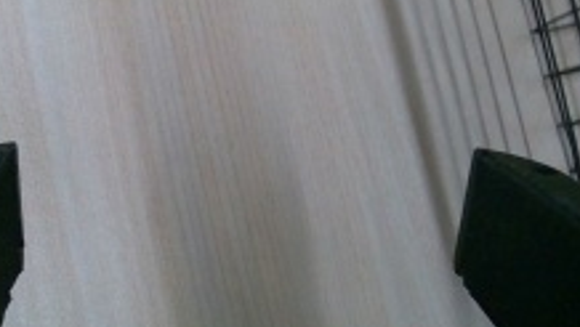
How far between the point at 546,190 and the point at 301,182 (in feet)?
0.273

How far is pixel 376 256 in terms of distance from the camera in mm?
165

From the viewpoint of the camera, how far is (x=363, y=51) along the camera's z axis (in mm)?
165

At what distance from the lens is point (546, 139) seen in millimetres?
172

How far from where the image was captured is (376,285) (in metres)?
0.165

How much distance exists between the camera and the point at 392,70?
0.545 feet

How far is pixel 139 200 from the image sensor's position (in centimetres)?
15.6

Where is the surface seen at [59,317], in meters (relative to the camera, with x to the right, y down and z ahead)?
(-0.063, 0.043, 0.152)

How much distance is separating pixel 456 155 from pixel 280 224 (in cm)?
5.1

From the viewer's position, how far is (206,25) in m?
0.159

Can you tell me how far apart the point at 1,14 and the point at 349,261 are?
11.9cm

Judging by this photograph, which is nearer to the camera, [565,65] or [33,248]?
[33,248]

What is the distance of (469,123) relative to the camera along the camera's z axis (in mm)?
169

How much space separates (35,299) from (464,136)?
0.126 m

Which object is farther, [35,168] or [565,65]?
[565,65]

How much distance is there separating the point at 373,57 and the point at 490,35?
33 millimetres

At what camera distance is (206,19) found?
0.159m

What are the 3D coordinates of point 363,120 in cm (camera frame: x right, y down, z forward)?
(1.9, -1.2, 16.5)

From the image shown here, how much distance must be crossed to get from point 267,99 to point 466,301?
76mm

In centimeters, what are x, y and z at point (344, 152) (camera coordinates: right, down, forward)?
(1.4, -0.3, 16.4)
